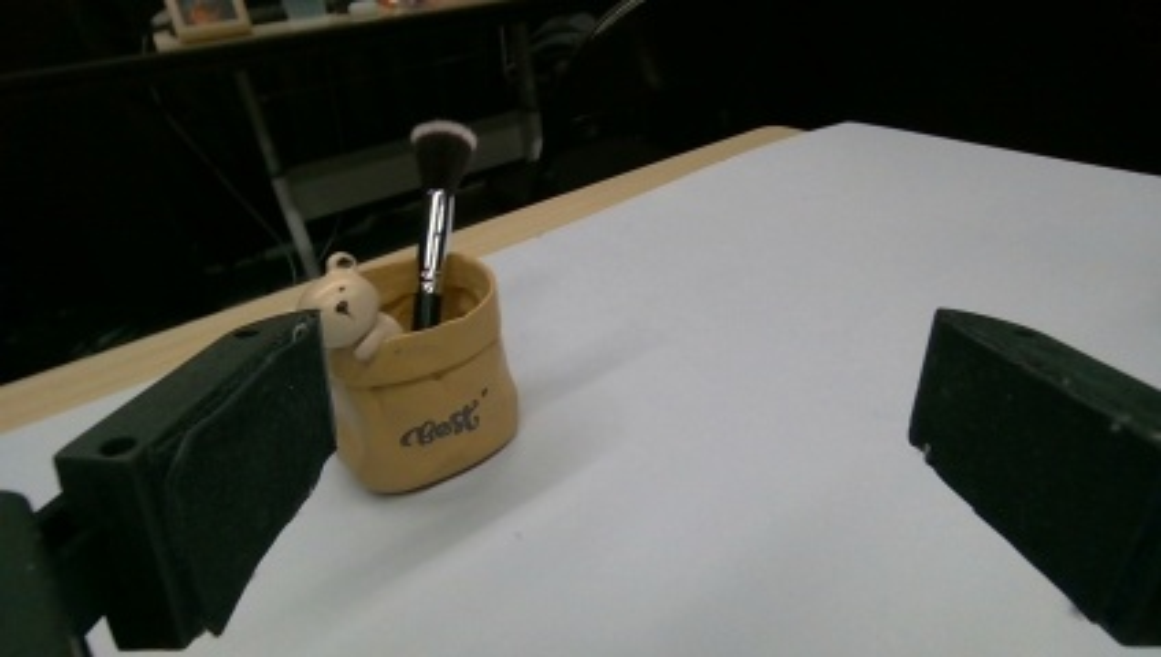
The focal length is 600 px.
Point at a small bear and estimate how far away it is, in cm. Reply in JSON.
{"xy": [340, 294], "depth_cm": 20.2}
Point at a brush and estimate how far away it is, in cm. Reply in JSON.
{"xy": [442, 138], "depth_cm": 26.2}
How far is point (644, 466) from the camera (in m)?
0.252
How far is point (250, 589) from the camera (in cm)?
21.5
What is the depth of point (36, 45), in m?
1.097
